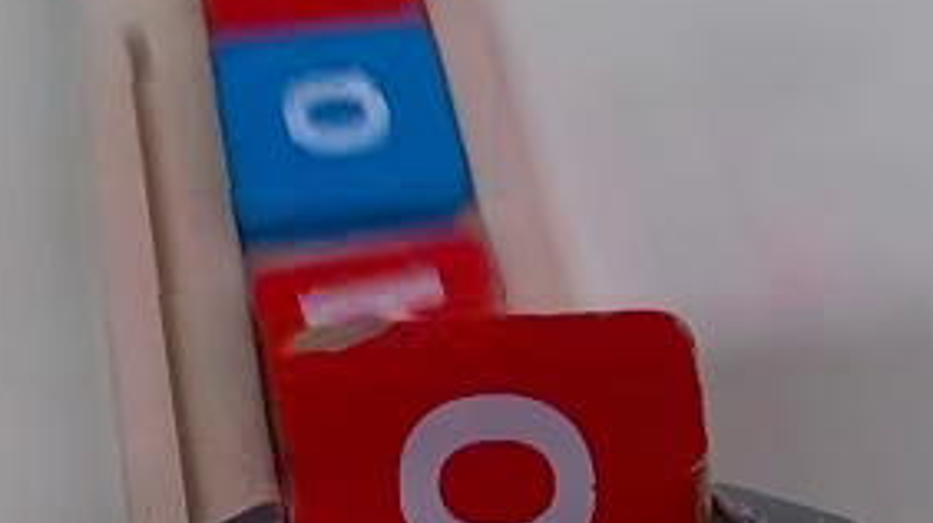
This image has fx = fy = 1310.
Toward the red block located at [501, 501], the blue block located at [345, 147] must move in the image in this vertical direction: down.
versus the red block located at [501, 501], the blue block located at [345, 147] in camera depth: farther
direction to move the red block located at [501, 501] to reach the blue block located at [345, 147], left or right: left
